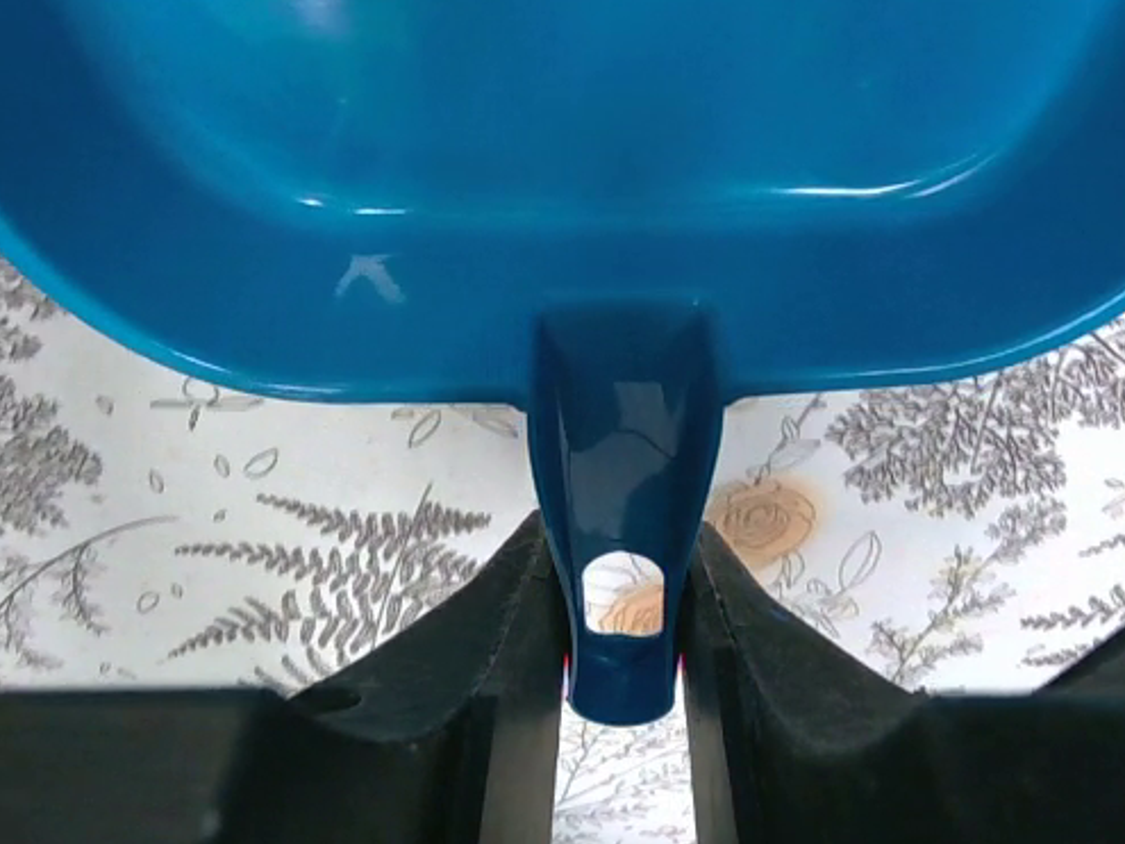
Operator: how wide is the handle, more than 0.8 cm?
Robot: yes
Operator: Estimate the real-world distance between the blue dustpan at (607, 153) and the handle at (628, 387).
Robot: 2.6 cm
